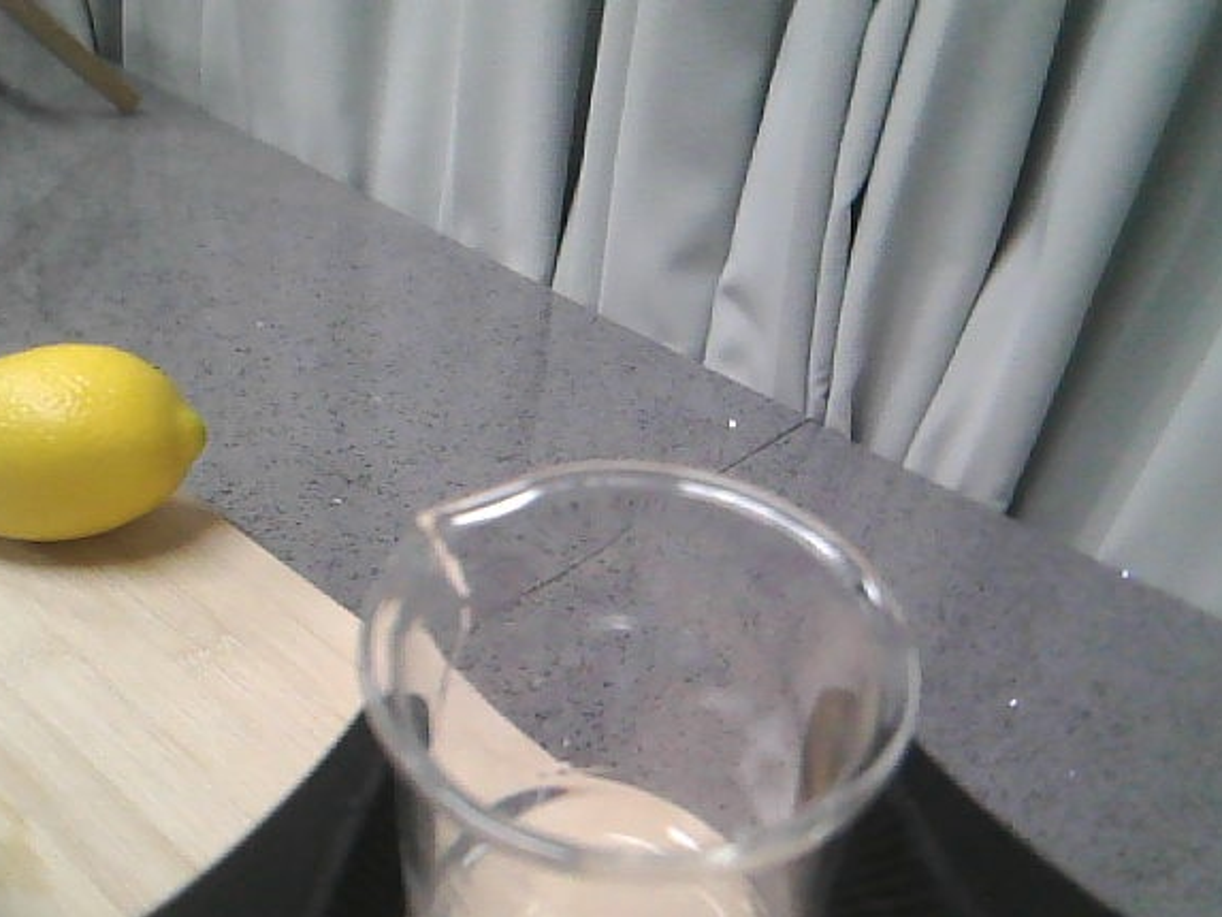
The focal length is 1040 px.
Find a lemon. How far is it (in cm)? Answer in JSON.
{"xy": [69, 438], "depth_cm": 33.5}
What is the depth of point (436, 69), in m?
0.733
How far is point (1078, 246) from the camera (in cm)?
49.7
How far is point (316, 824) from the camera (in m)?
0.086
